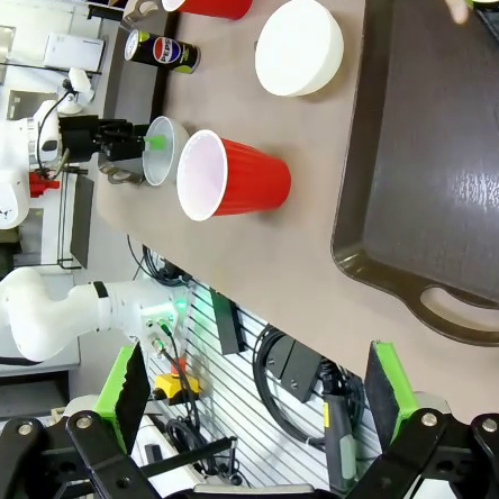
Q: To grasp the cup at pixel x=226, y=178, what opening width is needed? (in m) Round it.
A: 0.08 meters
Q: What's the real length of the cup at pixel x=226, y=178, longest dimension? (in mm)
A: 126 millimeters
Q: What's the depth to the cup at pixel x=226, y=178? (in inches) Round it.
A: 16 inches
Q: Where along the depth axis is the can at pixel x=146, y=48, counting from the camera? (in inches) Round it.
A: 22 inches
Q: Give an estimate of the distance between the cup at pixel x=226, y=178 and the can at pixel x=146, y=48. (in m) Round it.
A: 0.30 meters
